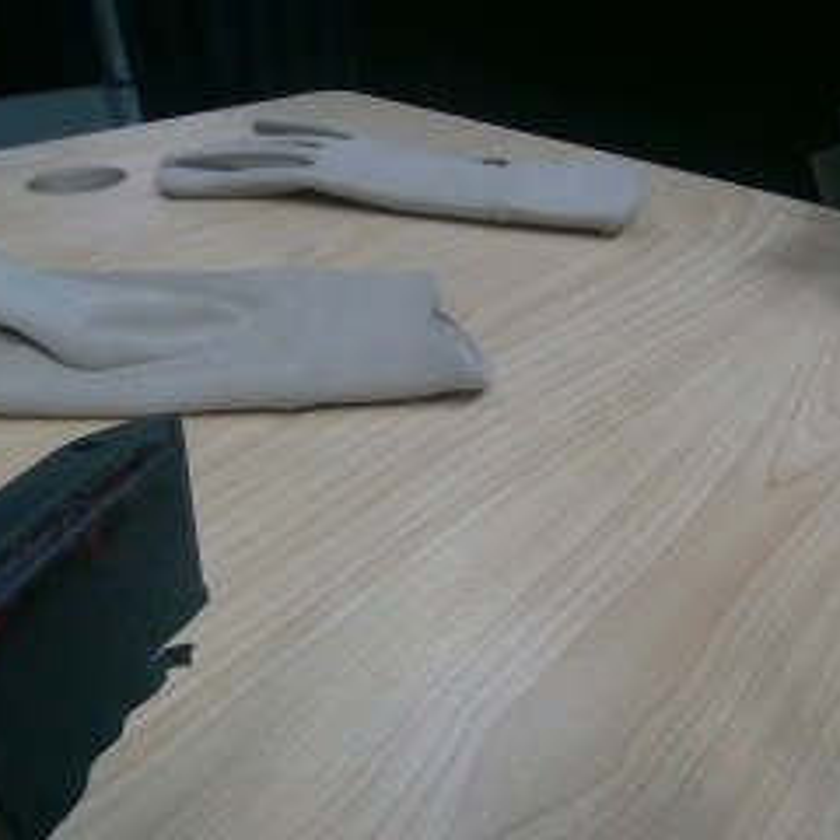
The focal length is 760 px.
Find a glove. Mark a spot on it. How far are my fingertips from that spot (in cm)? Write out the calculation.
Where the fingertips would meet: at (562, 471), depth ≈ 11.4 cm
Glove: at (400, 176), depth ≈ 37.5 cm
Forward = object depth − fingertip depth = 37.5 − 11.4 = 26.1 cm
Right of the fingertips ≈ -5.7 cm
Down from the fingertips ≈ -12.8 cm
Total distance = √(forward² + right² + down²) = √(26.1² + (-5.7)² + (-12.8)²) = 29.6 cm
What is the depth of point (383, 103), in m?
0.575
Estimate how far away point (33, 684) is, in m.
0.060
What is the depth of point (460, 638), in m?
0.163
